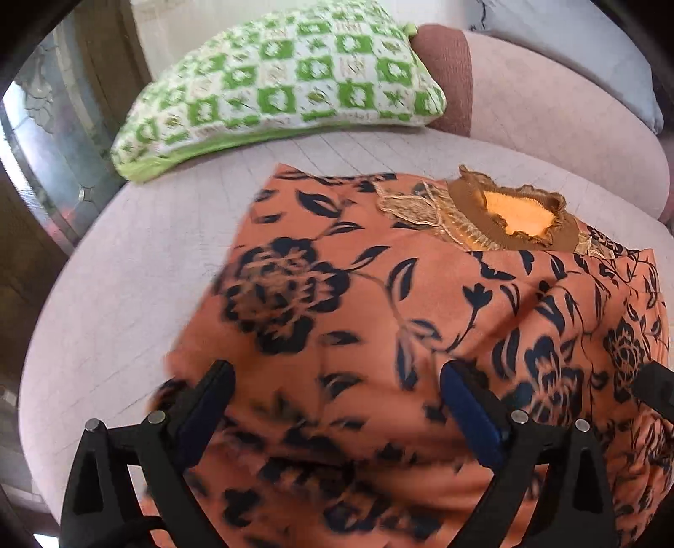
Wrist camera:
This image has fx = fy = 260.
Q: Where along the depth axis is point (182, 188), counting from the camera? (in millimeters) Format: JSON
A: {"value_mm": 287}
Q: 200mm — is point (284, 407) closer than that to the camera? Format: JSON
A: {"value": true}
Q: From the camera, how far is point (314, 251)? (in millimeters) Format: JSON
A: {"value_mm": 167}
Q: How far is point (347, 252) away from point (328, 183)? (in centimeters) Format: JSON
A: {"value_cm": 7.9}
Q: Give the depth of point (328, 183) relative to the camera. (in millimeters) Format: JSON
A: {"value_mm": 206}
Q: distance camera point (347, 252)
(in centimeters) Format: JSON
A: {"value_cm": 16.5}
